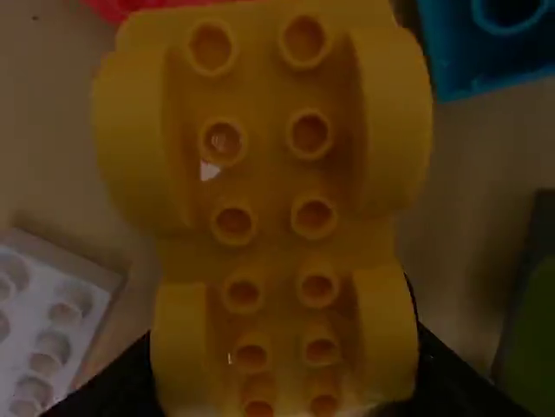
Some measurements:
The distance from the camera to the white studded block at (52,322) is 8.9 cm.
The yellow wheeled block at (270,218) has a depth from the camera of 6.6 cm.
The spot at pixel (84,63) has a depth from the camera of 7.8 cm.
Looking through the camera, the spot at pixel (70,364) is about 9.2 cm away.
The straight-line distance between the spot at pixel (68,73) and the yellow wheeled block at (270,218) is 6.0 cm.
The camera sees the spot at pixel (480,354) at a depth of 11.0 cm.
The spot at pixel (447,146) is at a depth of 9.0 cm.
